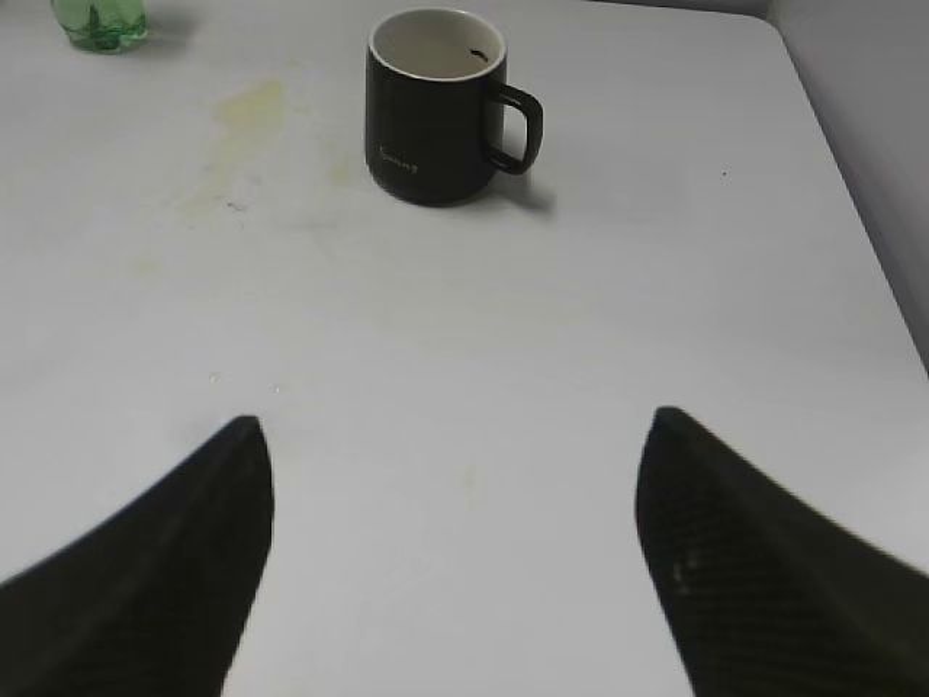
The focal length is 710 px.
Considering only down and up in the image, which one brings the gripper closer to the mug handle?
up
Looking across the image horizontally, which side of the mug handle are the gripper fingers on?
left
Does the black mug lie off the gripper's aim line by more than 10 mm?
yes
